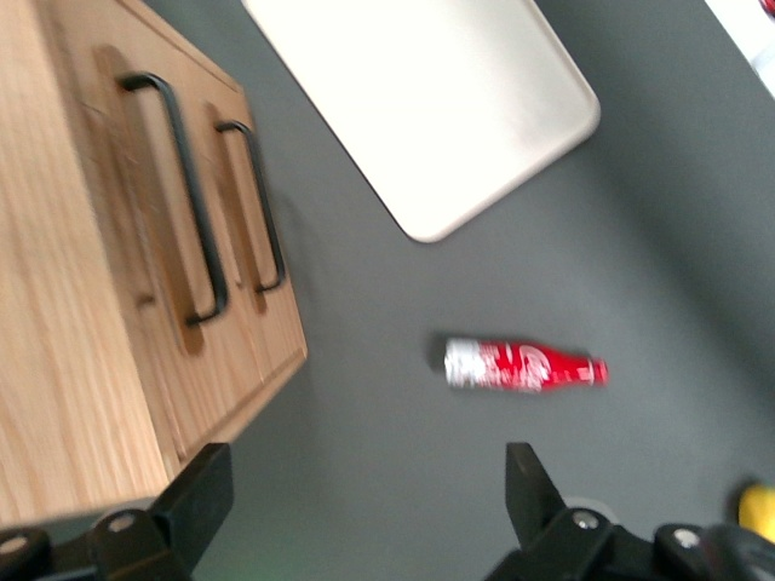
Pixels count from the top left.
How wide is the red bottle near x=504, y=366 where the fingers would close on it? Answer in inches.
2.1 inches.
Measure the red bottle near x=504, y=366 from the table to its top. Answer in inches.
1.3 inches.
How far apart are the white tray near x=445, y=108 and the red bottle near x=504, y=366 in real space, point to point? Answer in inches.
12.3 inches.
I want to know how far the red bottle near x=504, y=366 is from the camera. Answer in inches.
21.5 inches.
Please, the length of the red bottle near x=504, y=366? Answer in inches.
7.7 inches.
